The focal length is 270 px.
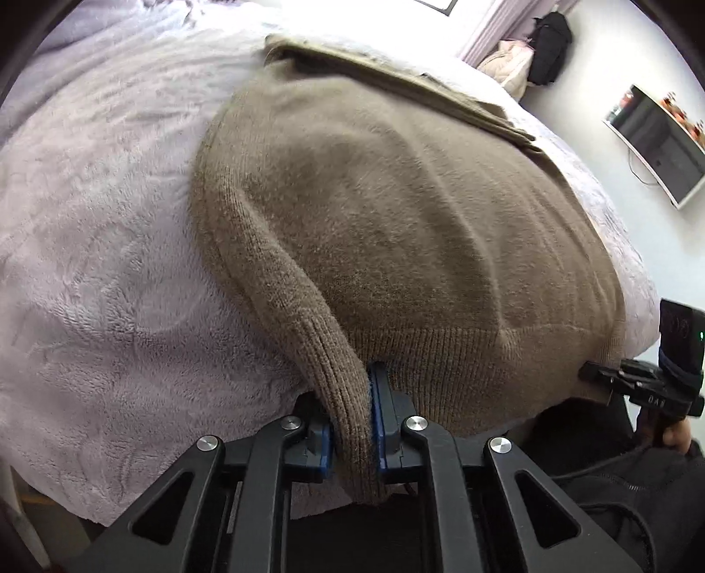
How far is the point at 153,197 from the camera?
0.286 ft

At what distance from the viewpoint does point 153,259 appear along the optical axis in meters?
0.08

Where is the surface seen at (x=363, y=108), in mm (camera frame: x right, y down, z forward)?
(7, -143, 166)

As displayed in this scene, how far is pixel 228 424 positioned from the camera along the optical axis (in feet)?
0.27

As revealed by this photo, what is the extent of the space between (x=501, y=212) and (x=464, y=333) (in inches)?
3.80

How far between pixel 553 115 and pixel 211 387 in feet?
7.59

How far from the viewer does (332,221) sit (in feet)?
0.35

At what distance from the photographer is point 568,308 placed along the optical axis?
5.82 inches

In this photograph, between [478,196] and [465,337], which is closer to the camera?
[465,337]

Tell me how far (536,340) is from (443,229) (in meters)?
0.08

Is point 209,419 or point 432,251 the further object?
point 432,251

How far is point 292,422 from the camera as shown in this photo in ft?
0.24

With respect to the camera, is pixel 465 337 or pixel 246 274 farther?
pixel 465 337

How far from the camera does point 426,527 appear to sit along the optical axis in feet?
0.14

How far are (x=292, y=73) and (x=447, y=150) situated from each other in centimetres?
16.1

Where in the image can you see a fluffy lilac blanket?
[110, 264]

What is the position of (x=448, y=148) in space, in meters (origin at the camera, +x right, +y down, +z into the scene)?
(0.073, -0.119, 0.180)

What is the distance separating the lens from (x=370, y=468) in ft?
0.24
